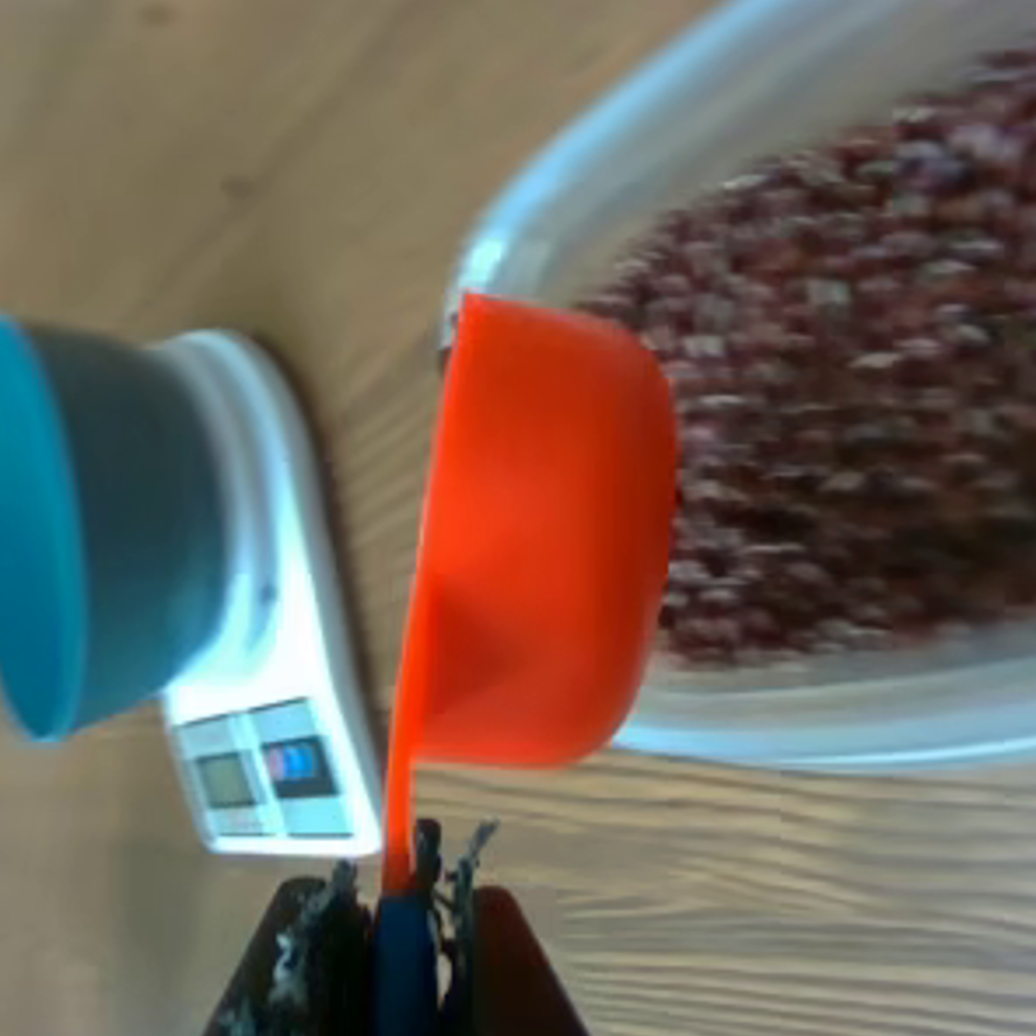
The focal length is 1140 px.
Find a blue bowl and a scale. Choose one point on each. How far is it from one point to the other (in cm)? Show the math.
Blue bowl: pixel (82, 456), depth ≈ 37.8 cm
Scale: pixel (260, 701), depth ≈ 45.6 cm
Gap across the image ≈ 10.5 cm
Depth gap = 45.6 − 37.8 = 7.8 cm
Distance = √(gap across the image² + depth gap²) = √(10.5² + 7.8²) = 13.1 cm
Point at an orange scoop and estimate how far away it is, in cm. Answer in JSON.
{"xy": [540, 565], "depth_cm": 12.4}
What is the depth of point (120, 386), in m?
0.402
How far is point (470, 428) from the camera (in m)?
0.127
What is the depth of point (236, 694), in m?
0.472
